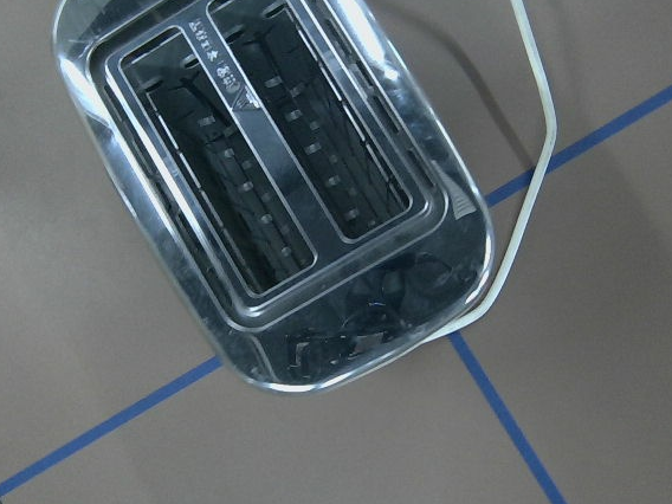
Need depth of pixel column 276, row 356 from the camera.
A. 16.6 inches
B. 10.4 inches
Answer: B. 10.4 inches
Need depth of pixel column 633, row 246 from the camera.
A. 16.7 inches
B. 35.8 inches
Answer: A. 16.7 inches
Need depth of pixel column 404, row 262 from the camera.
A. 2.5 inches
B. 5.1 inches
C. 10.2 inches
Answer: C. 10.2 inches
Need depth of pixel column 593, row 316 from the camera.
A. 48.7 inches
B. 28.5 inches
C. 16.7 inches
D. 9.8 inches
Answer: C. 16.7 inches
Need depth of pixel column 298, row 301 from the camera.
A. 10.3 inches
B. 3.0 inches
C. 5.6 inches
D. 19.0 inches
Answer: A. 10.3 inches
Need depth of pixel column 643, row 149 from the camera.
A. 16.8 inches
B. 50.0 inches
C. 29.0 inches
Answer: A. 16.8 inches
